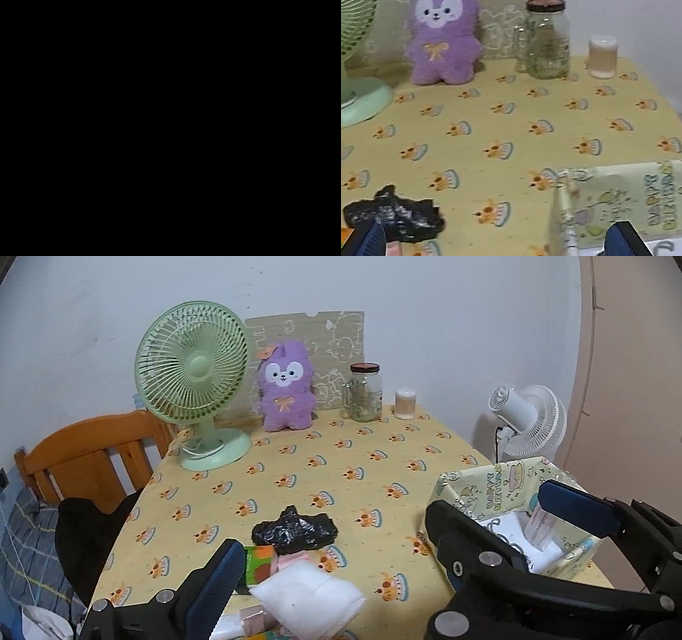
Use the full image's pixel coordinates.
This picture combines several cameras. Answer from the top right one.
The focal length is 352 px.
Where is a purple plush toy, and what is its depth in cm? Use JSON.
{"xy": [443, 37], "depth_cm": 60.6}
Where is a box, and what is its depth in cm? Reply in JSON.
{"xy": [668, 194], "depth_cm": 26.0}
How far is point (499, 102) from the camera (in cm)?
57.0
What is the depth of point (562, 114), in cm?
52.3
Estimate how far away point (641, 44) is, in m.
0.711
